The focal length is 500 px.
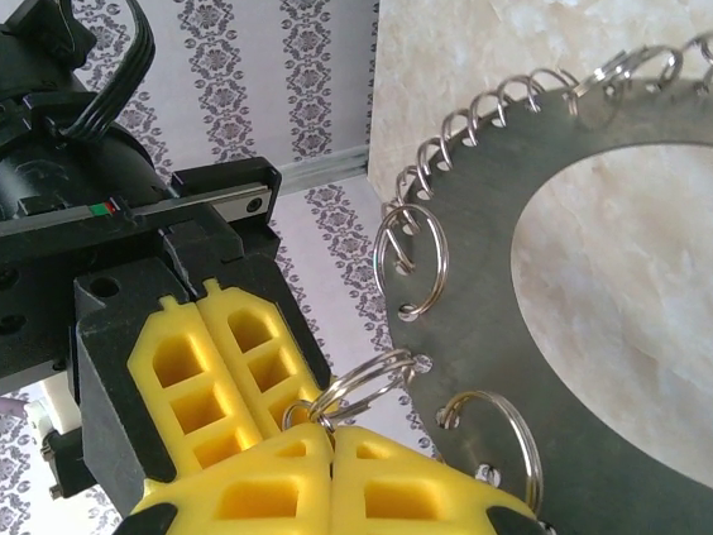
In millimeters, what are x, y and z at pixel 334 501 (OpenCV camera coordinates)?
(-3, 31, 65)

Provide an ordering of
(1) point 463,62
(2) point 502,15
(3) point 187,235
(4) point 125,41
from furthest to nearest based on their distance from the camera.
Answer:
(4) point 125,41, (1) point 463,62, (2) point 502,15, (3) point 187,235

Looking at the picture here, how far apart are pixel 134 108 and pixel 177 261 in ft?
2.162

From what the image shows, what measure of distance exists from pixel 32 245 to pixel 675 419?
410 millimetres

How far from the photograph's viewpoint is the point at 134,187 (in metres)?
0.134

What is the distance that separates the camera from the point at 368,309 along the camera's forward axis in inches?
29.23

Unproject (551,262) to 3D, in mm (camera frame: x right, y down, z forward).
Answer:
(170, -4, 444)

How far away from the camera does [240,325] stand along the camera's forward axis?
0.389 ft

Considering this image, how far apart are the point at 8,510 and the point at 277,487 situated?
69.3 centimetres

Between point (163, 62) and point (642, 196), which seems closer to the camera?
point (642, 196)

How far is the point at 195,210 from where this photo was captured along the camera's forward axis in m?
0.125

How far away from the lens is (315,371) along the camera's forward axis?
0.394ft

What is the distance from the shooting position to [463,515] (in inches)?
2.48

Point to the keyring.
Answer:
(532, 447)

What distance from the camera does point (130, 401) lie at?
9.5cm

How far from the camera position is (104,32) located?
1.921ft

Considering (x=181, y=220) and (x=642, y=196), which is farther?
(x=642, y=196)

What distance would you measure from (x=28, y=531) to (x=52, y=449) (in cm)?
53.3
